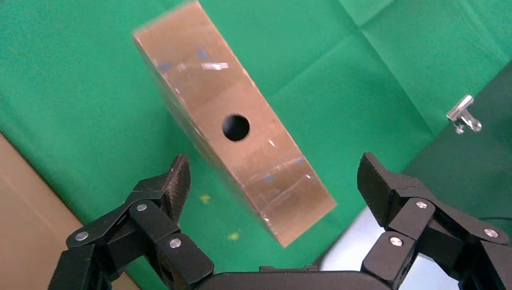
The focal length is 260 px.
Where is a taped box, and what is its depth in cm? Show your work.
Position in the image: (223, 113)
Edge pixels: (158, 19), (303, 231)
Span in the image = √((303 - 158)² + (231 - 19)²) = 257 px
True span ≈ 17.9 cm
Depth = focal length × true span / span in the image = 260 × 17.9 / 257 = 18.1 cm
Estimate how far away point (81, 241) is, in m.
0.090
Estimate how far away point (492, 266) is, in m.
0.077
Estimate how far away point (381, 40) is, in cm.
50.7
